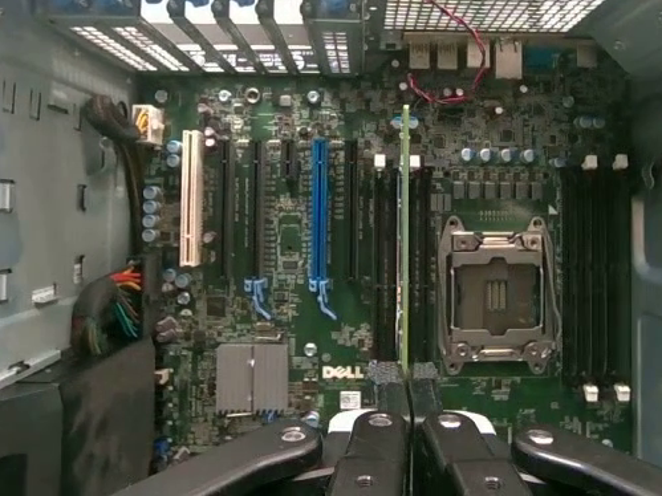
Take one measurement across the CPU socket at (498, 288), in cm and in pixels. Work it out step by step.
Actual size ≈ 8.3 cm
Edge pixels: (498, 232), (498, 361)
Size in pixels = 361 − 232 = 129 px
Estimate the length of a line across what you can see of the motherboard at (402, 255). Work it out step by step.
Actual size ≈ 30.2 cm
Edge pixels: (163, 261), (623, 251)
Size in pixels = √((623 − 163)² + (261 − 251)²) = 460 px
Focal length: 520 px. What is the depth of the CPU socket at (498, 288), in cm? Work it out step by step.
Depth = focal length × actual size / size in pixels = 520 × 8.3 / 129 = 33.5 cm
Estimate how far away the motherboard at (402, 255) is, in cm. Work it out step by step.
Depth = focal length × actual size / size in pixels = 520 × 30.2 / 460 = 34.1 cm
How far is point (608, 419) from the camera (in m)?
0.343
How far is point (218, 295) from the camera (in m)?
0.339
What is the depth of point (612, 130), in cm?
35.1
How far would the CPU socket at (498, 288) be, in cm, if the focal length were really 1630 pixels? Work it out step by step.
Depth = focal length × actual size / size in pixels = 1630 × 8.3 / 129 = 104.9 cm
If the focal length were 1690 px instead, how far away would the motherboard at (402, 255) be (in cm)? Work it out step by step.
Depth = focal length × actual size / size in pixels = 1690 × 30.2 / 460 = 111.0 cm
